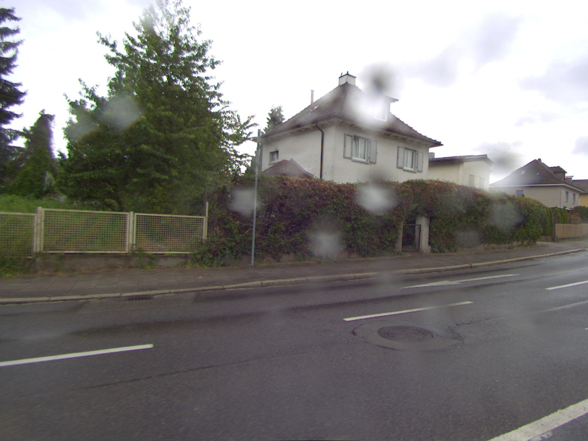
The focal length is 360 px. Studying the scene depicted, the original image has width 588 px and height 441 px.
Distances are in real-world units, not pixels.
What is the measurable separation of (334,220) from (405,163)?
42.0 feet

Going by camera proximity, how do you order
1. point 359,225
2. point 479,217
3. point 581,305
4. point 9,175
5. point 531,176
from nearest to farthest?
point 581,305
point 359,225
point 479,217
point 9,175
point 531,176

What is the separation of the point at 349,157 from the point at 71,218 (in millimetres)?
13952

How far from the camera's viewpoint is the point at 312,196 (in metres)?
11.7

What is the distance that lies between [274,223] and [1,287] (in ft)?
21.2

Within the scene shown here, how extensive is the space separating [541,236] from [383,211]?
18.4 metres

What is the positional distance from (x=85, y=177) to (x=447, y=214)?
13.9m

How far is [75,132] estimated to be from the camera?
11.9 metres

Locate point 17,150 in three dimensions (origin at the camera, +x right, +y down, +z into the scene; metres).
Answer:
(-20.57, -5.03, 28.56)

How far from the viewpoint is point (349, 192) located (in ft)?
40.0

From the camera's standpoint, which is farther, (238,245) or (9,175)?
(9,175)

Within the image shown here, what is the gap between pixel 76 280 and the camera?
766cm

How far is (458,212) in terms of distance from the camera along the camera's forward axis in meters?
15.3

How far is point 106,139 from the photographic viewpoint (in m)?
11.1

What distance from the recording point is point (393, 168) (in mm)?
22296

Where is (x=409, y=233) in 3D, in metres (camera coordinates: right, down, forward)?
(4.93, 0.54, 15.10)

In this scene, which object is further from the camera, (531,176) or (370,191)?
(531,176)

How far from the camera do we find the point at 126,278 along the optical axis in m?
8.00

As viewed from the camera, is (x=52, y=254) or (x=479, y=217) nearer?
(x=52, y=254)

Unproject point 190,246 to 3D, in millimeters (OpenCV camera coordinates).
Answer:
(-2915, 718, 10478)

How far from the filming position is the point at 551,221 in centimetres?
2416

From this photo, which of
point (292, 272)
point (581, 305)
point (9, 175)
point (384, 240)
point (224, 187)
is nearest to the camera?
point (581, 305)

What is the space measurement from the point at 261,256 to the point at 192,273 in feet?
8.48
